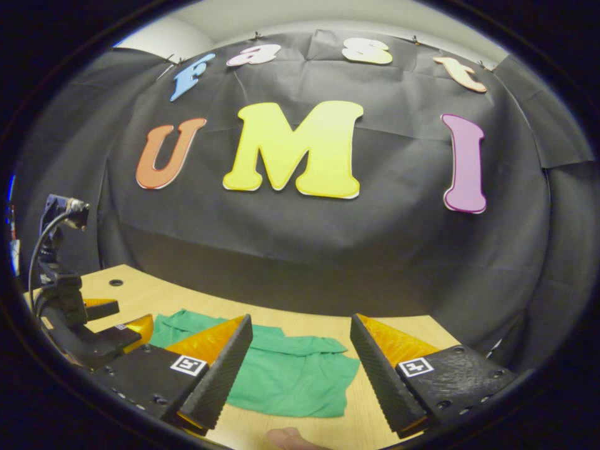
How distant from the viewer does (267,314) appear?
1.591 feet

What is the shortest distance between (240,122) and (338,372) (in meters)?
0.735

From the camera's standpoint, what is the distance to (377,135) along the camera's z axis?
1.424 ft

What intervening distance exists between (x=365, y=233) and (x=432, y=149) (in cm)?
30.9

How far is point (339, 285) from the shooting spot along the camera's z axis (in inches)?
18.43

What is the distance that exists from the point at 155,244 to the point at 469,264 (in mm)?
942

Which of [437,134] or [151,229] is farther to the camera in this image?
[151,229]

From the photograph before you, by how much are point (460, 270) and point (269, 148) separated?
0.647 meters

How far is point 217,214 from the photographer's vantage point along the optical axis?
1.606ft

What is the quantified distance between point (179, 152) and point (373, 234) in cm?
63.2

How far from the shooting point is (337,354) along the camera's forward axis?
1.086 ft

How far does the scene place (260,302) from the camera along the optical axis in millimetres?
513

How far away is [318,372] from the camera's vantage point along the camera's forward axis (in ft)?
0.872

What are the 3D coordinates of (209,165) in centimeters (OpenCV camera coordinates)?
(-25.5, -19.2, 50.2)

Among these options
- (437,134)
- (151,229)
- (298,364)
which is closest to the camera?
(298,364)

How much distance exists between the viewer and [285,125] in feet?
1.566

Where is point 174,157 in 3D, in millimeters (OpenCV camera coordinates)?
(-408, -252, 519)

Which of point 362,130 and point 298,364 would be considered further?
point 362,130

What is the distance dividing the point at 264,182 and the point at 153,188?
39.6 centimetres

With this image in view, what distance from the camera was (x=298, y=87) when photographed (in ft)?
1.579

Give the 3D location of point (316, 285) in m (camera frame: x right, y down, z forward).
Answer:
(0.041, 0.170, 0.475)

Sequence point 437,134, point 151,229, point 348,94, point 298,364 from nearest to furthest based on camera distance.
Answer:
1. point 298,364
2. point 437,134
3. point 348,94
4. point 151,229

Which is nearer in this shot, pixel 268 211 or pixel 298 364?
pixel 298 364
